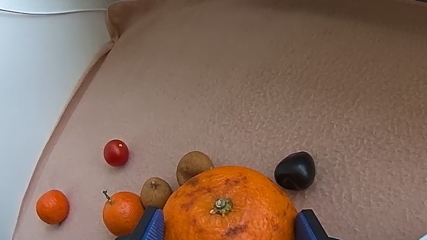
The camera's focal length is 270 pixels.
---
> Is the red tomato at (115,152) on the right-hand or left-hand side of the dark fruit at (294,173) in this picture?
Left
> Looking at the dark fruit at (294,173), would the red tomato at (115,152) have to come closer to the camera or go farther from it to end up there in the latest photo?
Closer
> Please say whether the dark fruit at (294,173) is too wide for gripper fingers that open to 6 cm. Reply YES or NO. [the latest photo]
NO
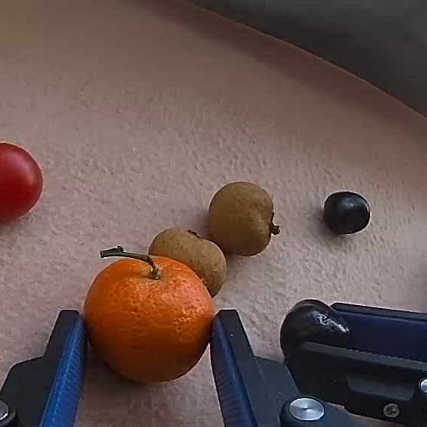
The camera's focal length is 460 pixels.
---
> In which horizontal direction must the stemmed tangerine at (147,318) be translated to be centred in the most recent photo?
Right
